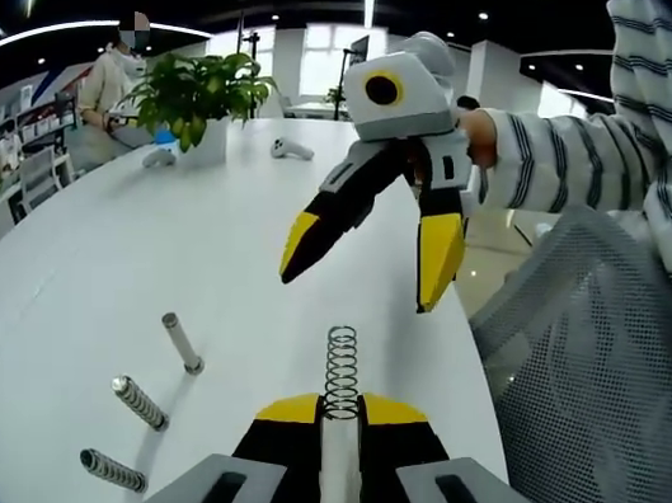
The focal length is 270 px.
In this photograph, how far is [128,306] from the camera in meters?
0.221

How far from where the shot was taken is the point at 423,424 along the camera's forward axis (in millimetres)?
70

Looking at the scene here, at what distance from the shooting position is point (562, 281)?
17.4 cm

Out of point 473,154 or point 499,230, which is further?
point 499,230

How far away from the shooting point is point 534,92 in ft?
10.301

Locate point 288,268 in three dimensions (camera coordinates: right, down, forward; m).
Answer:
(-0.030, 0.011, 0.169)

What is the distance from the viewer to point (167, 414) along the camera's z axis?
0.140 m

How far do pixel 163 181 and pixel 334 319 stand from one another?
1.900ft

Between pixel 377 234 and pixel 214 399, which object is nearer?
pixel 214 399

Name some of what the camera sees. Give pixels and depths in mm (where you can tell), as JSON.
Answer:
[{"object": "loose spring", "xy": [342, 370]}, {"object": "bare metal pin", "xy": [181, 342], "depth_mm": 158}, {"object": "potted plant", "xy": [196, 89], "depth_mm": 474}, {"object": "grey mesh chair", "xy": [584, 375]}]

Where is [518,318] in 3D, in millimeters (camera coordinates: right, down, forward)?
(173, 60, 205)

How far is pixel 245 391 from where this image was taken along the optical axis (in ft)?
0.556

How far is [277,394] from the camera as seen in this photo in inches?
6.74

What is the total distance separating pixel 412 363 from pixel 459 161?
0.159 m

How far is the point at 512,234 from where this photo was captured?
2.393 meters

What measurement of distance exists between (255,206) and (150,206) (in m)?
0.229

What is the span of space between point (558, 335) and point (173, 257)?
430 millimetres
